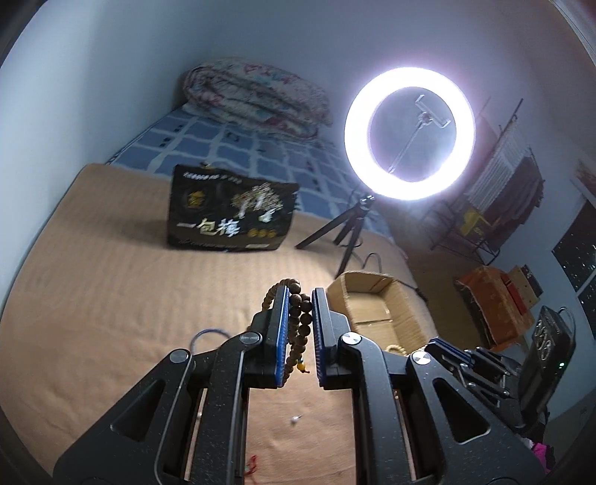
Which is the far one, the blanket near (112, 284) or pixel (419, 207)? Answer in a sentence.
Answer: That would be pixel (419, 207).
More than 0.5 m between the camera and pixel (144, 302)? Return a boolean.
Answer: False
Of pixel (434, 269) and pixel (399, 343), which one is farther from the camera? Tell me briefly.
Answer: Farther: pixel (434, 269)
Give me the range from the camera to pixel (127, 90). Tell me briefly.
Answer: Looks like 0.415 m.
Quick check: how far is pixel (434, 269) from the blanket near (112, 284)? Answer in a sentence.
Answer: That's roughly 1.902 m.
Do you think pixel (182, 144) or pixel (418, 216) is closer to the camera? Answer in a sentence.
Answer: I'd say pixel (182, 144).
